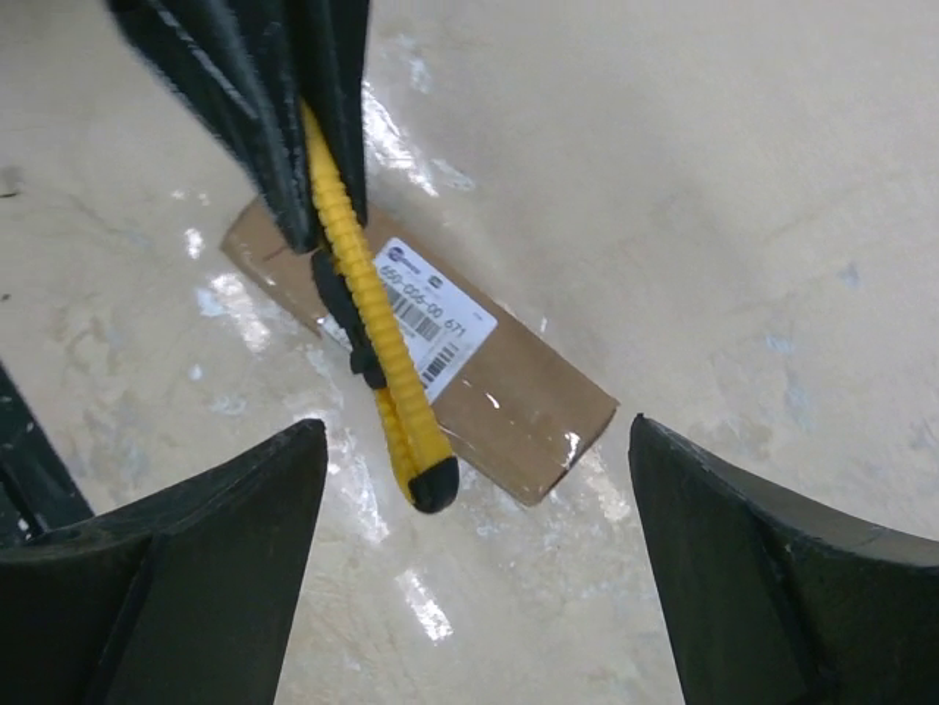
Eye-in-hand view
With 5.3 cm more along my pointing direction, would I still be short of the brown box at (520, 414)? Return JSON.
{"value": true}
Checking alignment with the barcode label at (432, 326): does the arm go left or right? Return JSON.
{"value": "left"}
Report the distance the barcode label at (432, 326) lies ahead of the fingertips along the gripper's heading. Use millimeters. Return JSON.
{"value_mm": 137}
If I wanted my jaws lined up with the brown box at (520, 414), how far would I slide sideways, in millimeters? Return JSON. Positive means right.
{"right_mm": 23}
